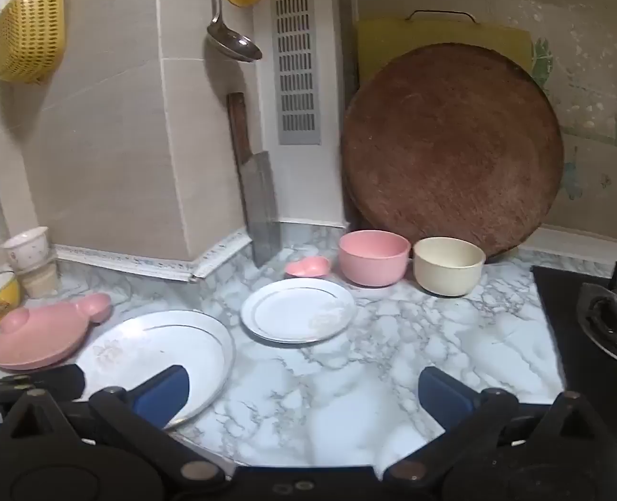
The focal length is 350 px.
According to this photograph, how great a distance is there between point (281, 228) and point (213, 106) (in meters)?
0.28

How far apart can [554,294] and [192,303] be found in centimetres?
58.0

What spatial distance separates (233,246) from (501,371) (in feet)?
1.42

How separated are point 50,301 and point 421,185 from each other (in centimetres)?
71.4

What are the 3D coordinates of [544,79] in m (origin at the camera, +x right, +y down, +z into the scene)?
(0.448, -0.341, 0.507)

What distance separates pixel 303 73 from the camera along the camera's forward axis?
0.55 m

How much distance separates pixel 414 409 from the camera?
31.6 centimetres

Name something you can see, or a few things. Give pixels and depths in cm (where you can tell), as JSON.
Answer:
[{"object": "round wooden board", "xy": [450, 152], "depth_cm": 51.7}, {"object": "small pink heart dish", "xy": [308, 267], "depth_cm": 58.7}, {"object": "small white plate", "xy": [297, 309], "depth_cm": 49.1}, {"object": "cleaver", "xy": [259, 200], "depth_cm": 60.7}, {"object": "pink bowl", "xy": [373, 258]}, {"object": "pink bear-shaped plate", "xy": [46, 336], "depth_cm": 43.4}]

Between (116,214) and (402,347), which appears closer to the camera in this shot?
(402,347)

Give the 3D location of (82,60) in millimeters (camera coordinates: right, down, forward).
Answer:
(-346, -307, 407)

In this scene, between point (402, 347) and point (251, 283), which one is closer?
point (402, 347)

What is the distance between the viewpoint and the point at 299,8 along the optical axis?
0.50 meters

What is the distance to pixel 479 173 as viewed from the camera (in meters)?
0.52

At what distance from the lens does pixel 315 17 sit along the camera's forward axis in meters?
0.50

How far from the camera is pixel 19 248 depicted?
506mm

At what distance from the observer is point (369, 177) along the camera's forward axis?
1.887 ft

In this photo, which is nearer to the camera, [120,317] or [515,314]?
[515,314]

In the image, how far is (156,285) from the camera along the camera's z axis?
0.51 metres
